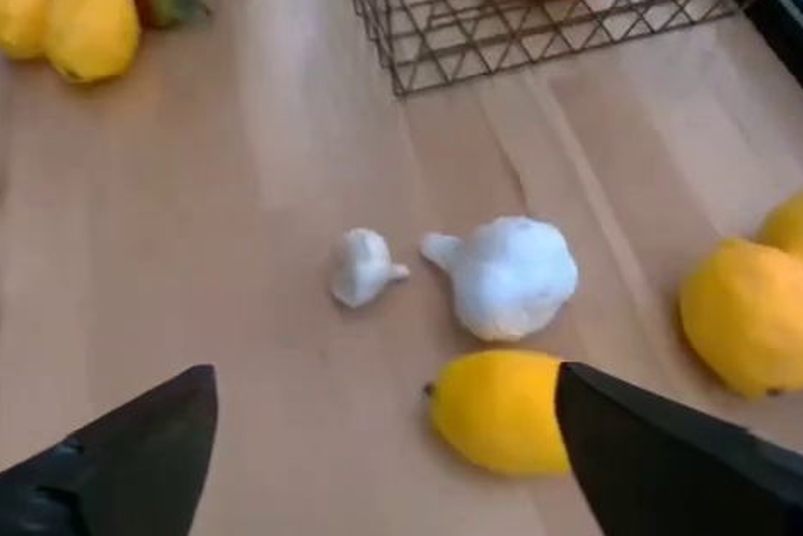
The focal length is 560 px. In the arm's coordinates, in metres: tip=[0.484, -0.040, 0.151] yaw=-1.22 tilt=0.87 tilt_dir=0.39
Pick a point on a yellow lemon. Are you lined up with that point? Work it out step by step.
Yellow lemon: at (756, 306)
Going straight down, the gripper lands at: (369, 508)
Error right in the image ≈ 0.162 m
Error up in the image ≈ 0.072 m
Image right, in the arm's axes = (cos(yaw), sin(yaw)) = (cos(-1.22), sin(-1.22)) = (0.344, -0.939)
Image up, in the arm's axes = (-sin(yaw), cos(yaw)) = (0.939, 0.344)
Move = error right × image right + error up × image up = 0.162 × (0.344, -0.939) + 0.072 × (0.939, 0.344) = (0.123, -0.127) m
Target = tip + move = (0.484, -0.040) + (0.123, -0.127) = (0.607, -0.167) m
Distance to move = √(0.123² + (-0.127)²) = 0.177 m
Lined up (within 0.02 m)? 0.177 ≥ 0.02, so no
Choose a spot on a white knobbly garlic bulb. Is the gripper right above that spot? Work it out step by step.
White knobbly garlic bulb: at (365, 273)
Going straight down, the gripper lands at: (369, 508)
Error right in the image ≈ 0.000 m
Error up in the image ≈ 0.097 m
Image right, in the arm's axes = (cos(yaw), sin(yaw)) = (cos(-1.22), sin(-1.22)) = (0.344, -0.939)
Image up, in the arm's axes = (-sin(yaw), cos(yaw)) = (0.939, 0.344)
Move = error right × image right + error up × image up = 0.000 × (0.344, -0.939) + 0.097 × (0.939, 0.344) = (0.091, 0.033) m
Target = tip + move = (0.484, -0.040) + (0.091, 0.033) = (0.575, -0.007) m
Distance to move = √(0.091² + 0.033²) = 0.097 m
Lined up (within 0.02 m)? 0.097 ≥ 0.02, so no
